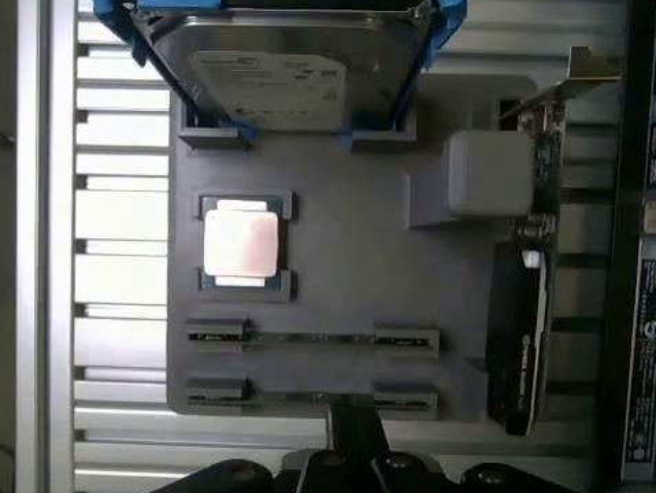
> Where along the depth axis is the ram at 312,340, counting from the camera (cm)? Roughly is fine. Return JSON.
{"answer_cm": 32}
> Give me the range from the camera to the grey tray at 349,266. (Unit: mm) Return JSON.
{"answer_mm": 322}
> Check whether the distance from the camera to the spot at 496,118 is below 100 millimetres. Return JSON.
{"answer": false}
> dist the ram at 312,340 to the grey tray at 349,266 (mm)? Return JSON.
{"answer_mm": 49}
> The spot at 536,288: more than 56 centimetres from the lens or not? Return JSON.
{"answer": false}
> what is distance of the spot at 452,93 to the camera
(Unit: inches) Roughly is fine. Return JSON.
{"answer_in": 13}
